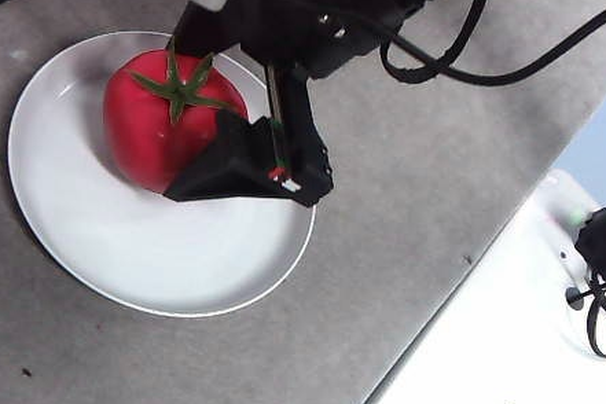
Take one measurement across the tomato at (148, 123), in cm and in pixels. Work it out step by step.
Actual size ≈ 7.3 cm
Edge pixels: (113, 155), (211, 67)
Size in the image = √((211 - 113)² + (155 - 67)²) = 132 px
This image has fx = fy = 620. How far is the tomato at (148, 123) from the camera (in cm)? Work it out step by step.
Distance from the camera = focal length · actual size / size in the image = 620 · 7.3 / 132 = 34.3 cm
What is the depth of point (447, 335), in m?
0.449
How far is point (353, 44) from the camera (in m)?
0.296
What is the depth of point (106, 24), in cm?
40.8
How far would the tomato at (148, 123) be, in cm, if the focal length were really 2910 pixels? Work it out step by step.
Distance from the camera = focal length · actual size / size in the image = 2910 · 7.3 / 132 = 160.9 cm
